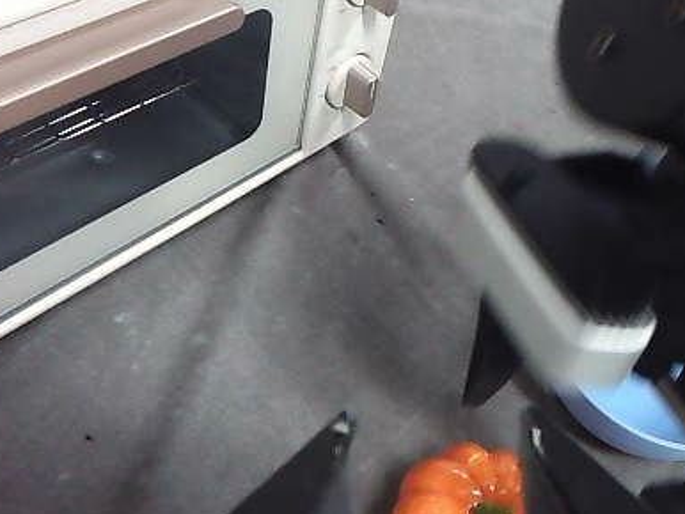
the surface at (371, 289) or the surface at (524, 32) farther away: the surface at (524, 32)
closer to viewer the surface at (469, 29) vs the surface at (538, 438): the surface at (538, 438)
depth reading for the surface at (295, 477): 9.8 cm
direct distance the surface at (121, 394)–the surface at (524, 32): 45.9 cm
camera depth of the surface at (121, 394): 43.3 cm
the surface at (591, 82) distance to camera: 21.8 cm
